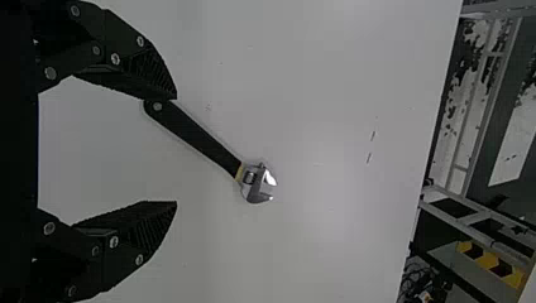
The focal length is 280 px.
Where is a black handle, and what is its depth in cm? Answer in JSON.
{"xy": [162, 110], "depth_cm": 27.8}
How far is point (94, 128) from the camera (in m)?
0.267
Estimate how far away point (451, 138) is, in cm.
170.4
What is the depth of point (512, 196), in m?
2.287
